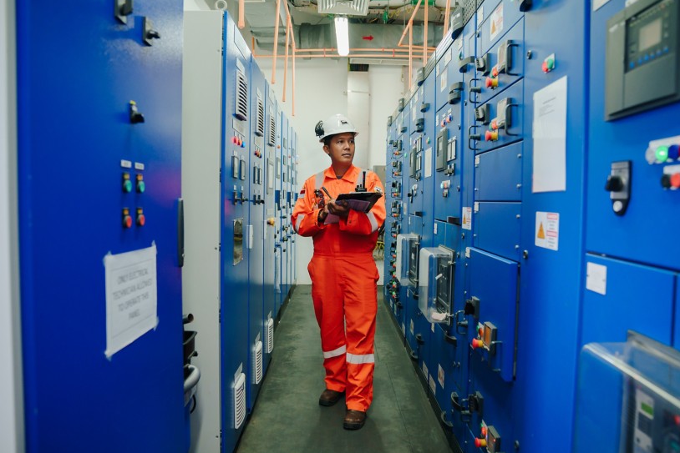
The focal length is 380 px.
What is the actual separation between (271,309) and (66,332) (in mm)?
2950

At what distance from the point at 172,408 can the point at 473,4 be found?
257 cm

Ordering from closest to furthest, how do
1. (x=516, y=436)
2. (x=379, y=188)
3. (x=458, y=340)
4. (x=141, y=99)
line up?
(x=141, y=99)
(x=516, y=436)
(x=458, y=340)
(x=379, y=188)

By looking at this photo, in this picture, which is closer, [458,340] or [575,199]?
[575,199]

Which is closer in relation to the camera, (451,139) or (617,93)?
(617,93)

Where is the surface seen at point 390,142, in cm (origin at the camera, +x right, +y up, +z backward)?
(72, 120, -540)

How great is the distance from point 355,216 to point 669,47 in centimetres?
188

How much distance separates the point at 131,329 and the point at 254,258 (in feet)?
5.61

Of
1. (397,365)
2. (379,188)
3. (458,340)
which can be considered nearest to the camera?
(458,340)

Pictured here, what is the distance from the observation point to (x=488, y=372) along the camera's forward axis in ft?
6.28

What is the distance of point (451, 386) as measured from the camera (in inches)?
97.7

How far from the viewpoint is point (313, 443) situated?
8.08ft

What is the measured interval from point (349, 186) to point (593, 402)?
2167 mm

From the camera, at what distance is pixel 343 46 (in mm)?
5088

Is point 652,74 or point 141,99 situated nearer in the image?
point 652,74

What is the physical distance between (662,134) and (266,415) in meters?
2.78

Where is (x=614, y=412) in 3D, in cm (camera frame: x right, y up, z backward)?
(64, -44, -89)

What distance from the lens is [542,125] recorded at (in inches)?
57.1

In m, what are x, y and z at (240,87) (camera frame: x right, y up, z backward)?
(-0.59, 0.82, -2.23)

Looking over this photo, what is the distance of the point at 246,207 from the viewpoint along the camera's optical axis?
98.8 inches

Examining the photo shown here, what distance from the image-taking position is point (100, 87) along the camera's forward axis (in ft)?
3.08

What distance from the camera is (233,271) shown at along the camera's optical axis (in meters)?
2.21

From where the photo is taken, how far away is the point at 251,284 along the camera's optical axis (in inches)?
106
